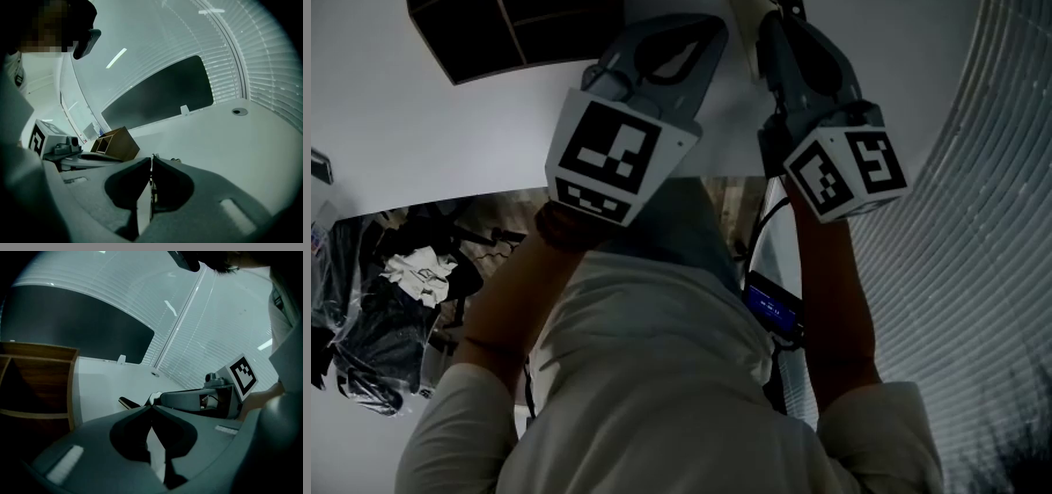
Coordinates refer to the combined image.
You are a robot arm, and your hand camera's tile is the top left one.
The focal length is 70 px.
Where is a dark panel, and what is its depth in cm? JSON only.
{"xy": [161, 92], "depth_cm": 36.0}
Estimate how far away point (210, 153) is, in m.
0.153
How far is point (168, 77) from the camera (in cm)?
31.7
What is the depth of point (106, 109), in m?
0.542
